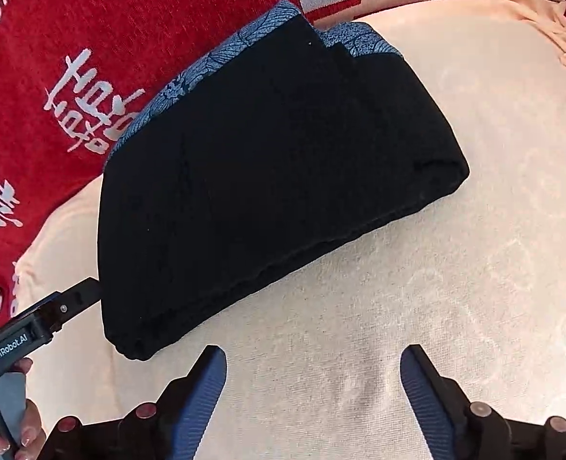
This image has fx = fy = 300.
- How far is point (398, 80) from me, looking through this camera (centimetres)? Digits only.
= 17.1
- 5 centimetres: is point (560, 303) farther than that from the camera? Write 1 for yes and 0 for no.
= 1
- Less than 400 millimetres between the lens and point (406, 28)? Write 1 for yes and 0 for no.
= 1
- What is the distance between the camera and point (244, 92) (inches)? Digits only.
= 7.5
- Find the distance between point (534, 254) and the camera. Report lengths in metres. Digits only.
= 0.134
